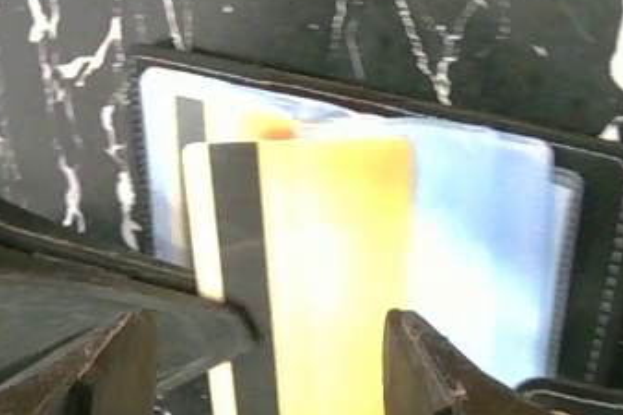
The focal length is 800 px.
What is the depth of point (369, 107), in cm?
19.4
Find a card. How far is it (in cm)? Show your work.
Position in the image: (301, 203)
Endpoints: (199, 286), (408, 286)
Span in pixels = 408 - 199 = 209 px
Actual span: about 5.3 cm
Distance from the camera = focal length * actual span / span in pixels = 800 * 5.3 / 209 = 20.3 cm
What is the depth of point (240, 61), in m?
0.222
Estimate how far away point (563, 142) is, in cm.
16.7
